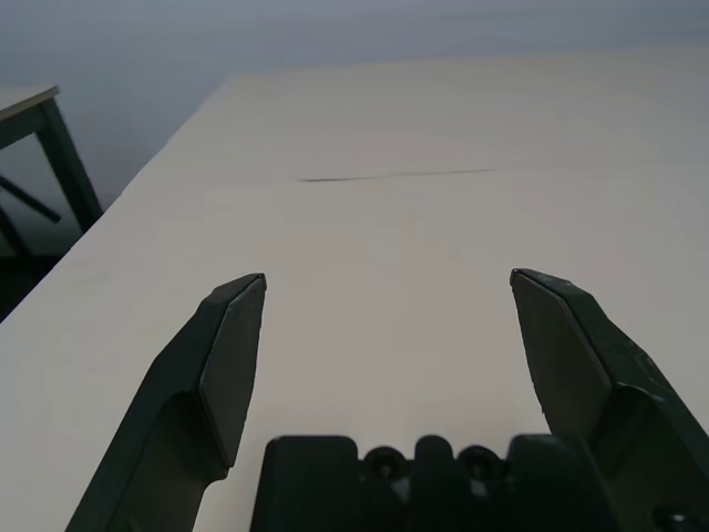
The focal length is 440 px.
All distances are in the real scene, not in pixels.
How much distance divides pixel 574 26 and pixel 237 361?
95.4 centimetres

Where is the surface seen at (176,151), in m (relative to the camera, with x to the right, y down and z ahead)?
(-0.197, -0.127, 0.486)

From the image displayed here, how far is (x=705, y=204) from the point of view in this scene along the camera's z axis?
1.098 ft

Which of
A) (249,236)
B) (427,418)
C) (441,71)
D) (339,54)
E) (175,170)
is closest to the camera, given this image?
(427,418)

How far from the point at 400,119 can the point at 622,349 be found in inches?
19.25

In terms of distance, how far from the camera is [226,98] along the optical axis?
655 mm

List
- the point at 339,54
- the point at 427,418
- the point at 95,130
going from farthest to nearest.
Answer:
the point at 95,130, the point at 339,54, the point at 427,418

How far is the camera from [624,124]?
475 millimetres

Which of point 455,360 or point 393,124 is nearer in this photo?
point 455,360

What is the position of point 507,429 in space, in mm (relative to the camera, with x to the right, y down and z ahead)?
(69, 73, 193)

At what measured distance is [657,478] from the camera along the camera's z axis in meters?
0.069

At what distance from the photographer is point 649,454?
0.235 ft

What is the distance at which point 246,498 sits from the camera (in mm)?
174

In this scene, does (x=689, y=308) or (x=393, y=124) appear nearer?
(x=689, y=308)

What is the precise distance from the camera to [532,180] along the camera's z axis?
385 mm

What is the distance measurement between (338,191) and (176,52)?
800mm

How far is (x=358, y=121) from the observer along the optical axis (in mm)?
536

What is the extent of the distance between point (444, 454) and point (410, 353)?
0.555 ft

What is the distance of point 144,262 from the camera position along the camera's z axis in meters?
0.313

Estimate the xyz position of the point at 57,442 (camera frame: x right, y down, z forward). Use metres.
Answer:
(-0.134, 0.081, 0.196)

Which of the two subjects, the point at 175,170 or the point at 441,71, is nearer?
the point at 175,170

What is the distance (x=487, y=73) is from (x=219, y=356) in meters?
0.711

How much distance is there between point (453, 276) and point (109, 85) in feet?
3.562
